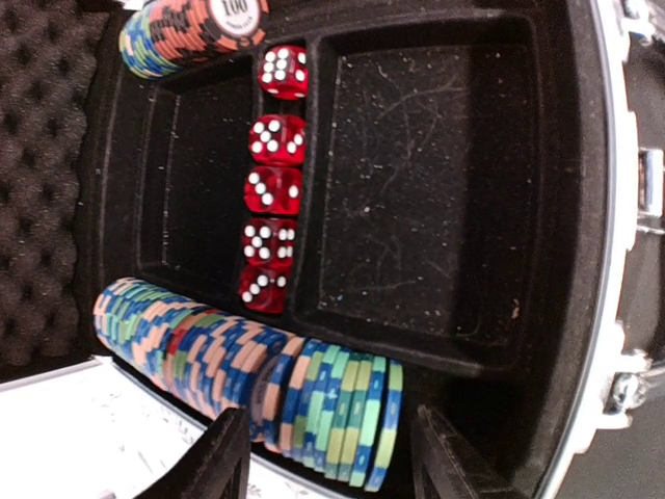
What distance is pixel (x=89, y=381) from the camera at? It's 0.258 m away.
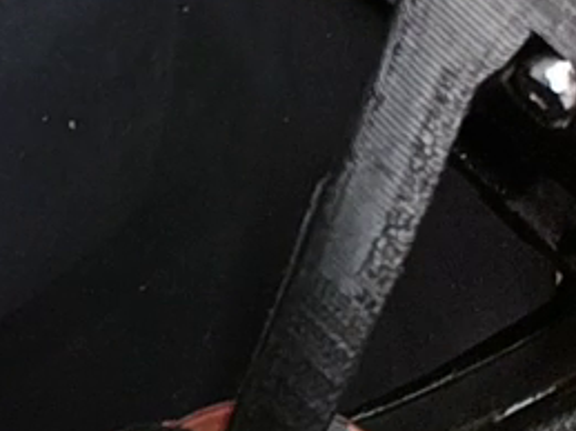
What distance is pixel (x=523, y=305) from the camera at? It's 0.189 m away.
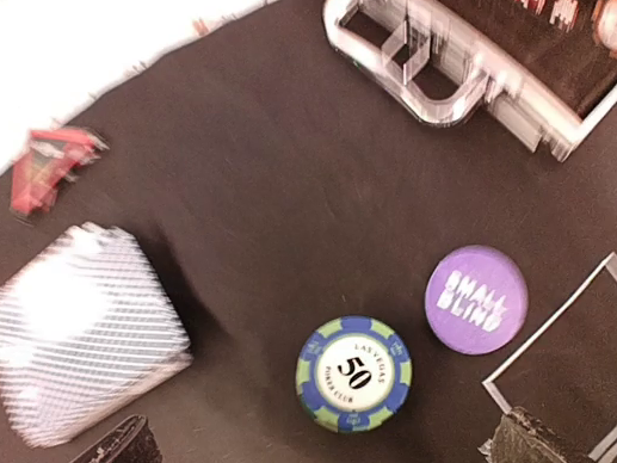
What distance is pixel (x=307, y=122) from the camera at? It's 0.206 m away.
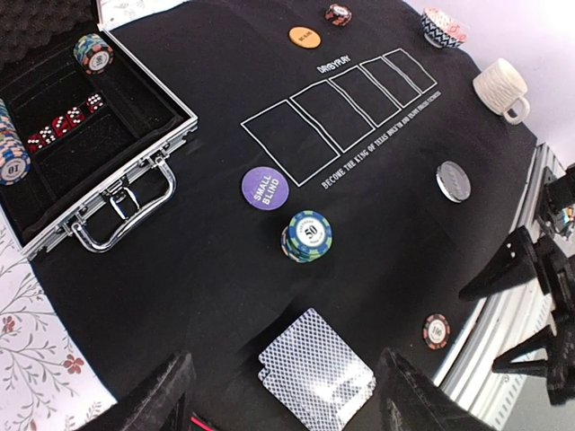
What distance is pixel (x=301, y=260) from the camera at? It's 0.276 m away.
